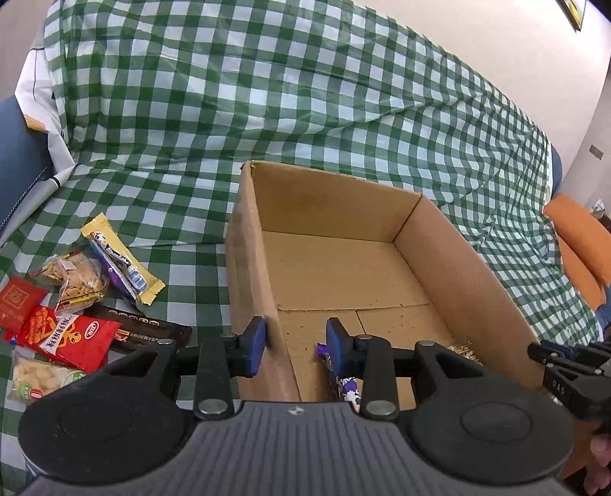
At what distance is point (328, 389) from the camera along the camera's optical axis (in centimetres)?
23.9

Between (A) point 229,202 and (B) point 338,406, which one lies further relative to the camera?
(A) point 229,202

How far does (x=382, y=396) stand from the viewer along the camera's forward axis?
2.47 inches

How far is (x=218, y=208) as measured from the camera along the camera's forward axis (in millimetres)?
440

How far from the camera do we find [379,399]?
6.2 centimetres

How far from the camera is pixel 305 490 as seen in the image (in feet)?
0.12

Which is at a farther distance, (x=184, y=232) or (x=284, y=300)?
(x=184, y=232)

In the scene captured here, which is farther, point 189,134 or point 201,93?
point 189,134

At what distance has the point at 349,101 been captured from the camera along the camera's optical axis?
0.55 meters

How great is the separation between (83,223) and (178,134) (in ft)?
0.82

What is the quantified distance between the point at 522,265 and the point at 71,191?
1125mm

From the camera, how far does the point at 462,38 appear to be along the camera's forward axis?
2.035 ft

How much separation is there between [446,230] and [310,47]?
43.5 cm

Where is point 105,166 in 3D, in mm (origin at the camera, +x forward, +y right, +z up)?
(416, -369, 153)

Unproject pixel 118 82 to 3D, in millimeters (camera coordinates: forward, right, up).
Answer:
(365, -332, 301)

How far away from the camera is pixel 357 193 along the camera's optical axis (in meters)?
0.38

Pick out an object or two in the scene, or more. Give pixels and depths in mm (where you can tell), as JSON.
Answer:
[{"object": "yellow bar", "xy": [122, 260], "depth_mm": 267}, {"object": "small red packet", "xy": [17, 306]}, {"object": "dark brown bar", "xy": [149, 329], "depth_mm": 244}, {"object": "clear cracker bag", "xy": [78, 281]}, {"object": "purple snack packet", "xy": [346, 382]}, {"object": "open cardboard box", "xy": [329, 195], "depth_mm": 373}]

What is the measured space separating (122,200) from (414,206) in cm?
45.8
